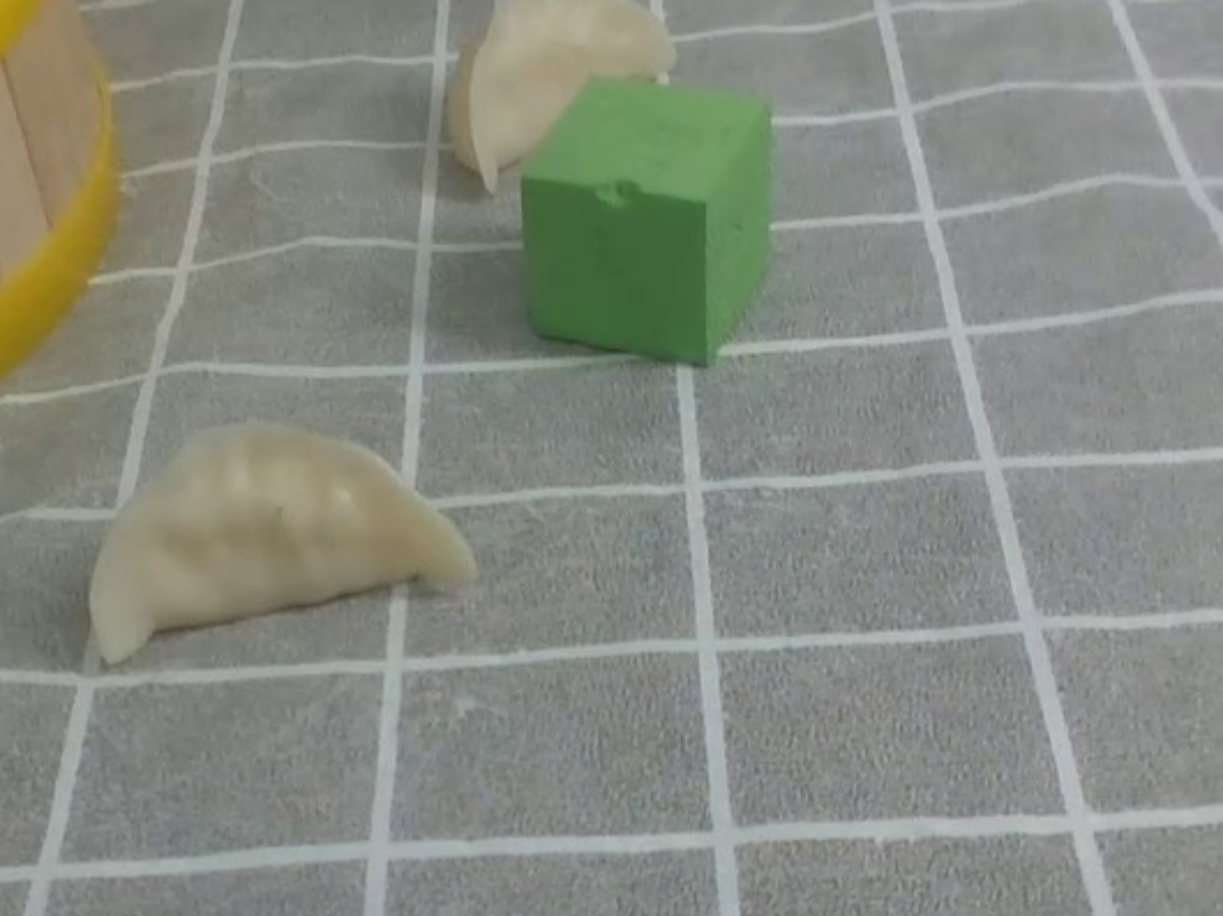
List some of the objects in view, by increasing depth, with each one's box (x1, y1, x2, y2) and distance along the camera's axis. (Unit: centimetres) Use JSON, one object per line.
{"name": "beige toy dumpling", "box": [88, 425, 478, 667], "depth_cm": 32.4}
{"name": "green cube", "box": [522, 78, 775, 365], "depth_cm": 35.3}

